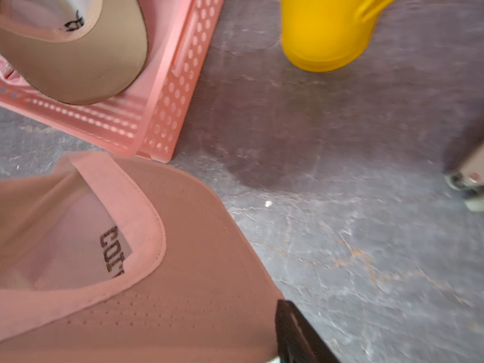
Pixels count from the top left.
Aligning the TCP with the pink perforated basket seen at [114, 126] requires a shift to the left.
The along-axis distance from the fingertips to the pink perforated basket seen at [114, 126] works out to 26.4 centimeters.
